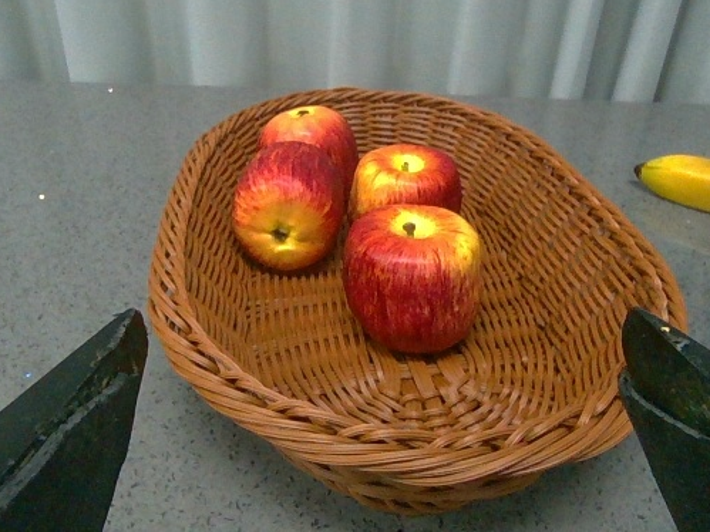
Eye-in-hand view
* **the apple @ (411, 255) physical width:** 2.6 inches
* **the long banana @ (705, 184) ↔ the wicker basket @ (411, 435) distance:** 14.6 inches
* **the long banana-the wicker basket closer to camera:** The wicker basket
